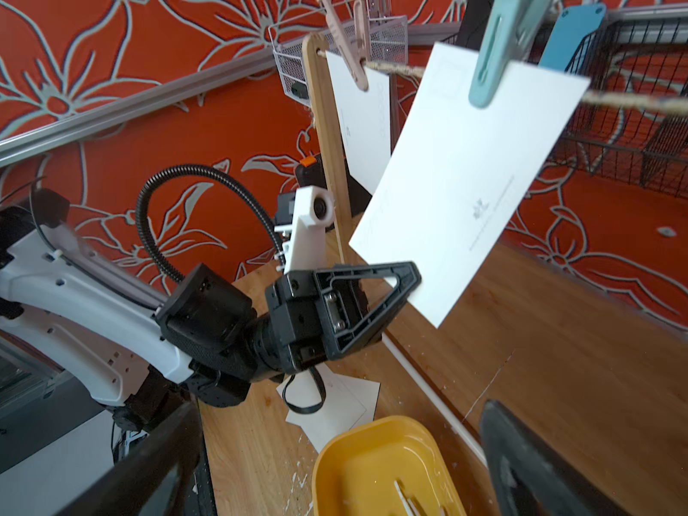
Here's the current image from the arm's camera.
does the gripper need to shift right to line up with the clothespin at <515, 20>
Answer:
Yep
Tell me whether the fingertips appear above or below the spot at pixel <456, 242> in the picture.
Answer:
Below
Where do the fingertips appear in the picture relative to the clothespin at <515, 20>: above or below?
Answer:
Below
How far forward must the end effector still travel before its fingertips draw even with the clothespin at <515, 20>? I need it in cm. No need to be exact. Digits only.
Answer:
10
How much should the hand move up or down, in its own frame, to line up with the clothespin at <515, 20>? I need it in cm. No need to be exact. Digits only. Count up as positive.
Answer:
12
